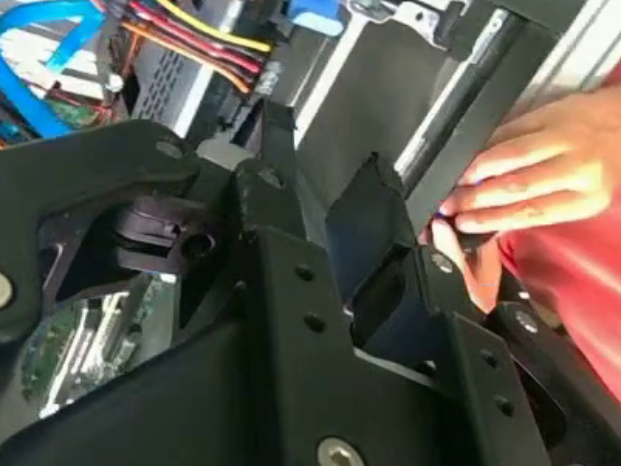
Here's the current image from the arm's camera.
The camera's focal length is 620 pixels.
pixel (6,89) observed depth (cm)	16.3
real distance pixel (370,465) to pixel (387,443) (cm)	1.3
pixel (155,418) camera range (cm)	6.7
depth reading for pixel (522,211) (cm)	45.8
